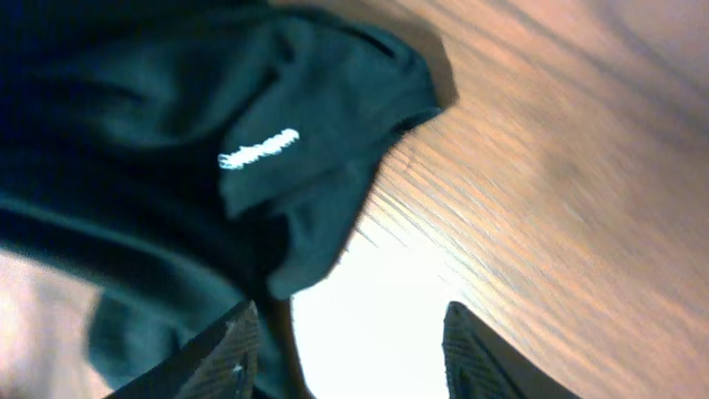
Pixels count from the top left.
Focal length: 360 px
After going 40 centimetres forward, am I still short of the black T-shirt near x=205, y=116? Reply YES or NO. NO
how far left-right is the black T-shirt relative to the hand
No need to be exact. Write numbers in words. eleven centimetres to the left
